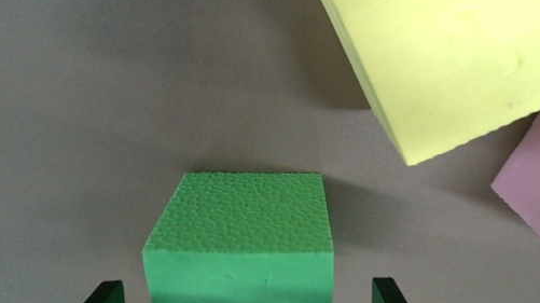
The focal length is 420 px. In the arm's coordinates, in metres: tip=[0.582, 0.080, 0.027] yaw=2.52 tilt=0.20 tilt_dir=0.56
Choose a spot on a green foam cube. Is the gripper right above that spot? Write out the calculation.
Green foam cube: pixel (239, 278)
Spot straight below the gripper: (249, 286)
Gap right in the picture ≈ 0.003 m
Gap up in the picture ≈ 0.024 m
Picture right, in the arm's axes = (cos(yaw), sin(yaw)) = (cos(2.52), sin(2.52)) = (-0.813, 0.582)
Picture up, in the arm's axes = (-sin(yaw), cos(yaw)) = (-0.582, -0.813)
Move = gap right × picture right + gap up × picture up = 0.003 × (-0.813, 0.582) + 0.024 × (-0.582, -0.813) = (-0.016, -0.018) m
Goal = tip + move = (0.582, 0.080) + (-0.016, -0.018) = (0.566, 0.062) m
Distance to move = √((-0.016)² + (-0.018)²) = 0.024 m
Lined up (within 0.02 m)? 0.024 ≥ 0.02, so no
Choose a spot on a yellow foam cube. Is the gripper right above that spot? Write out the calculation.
Yellow foam cube: pixel (468, 15)
Spot straight below the gripper: (249, 286)
Gap right in the picture ≈ 0.062 m
Gap up in the picture ≈ 0.102 m
Picture right, in the arm's axes = (cos(yaw), sin(yaw)) = (cos(2.52), sin(2.52)) = (-0.813, 0.582)
Picture up, in the arm's axes = (-sin(yaw), cos(yaw)) = (-0.582, -0.813)
Move = gap right × picture right + gap up × picture up = 0.062 × (-0.813, 0.582) + 0.102 × (-0.582, -0.813) = (-0.110, -0.047) m
Goal = tip + move = (0.582, 0.080) + (-0.110, -0.047) = (0.472, 0.033) m
Distance to move = √((-0.110)² + (-0.047)²) = 0.120 m
Lined up (within 0.02 m)? 0.120 ≥ 0.02, so no
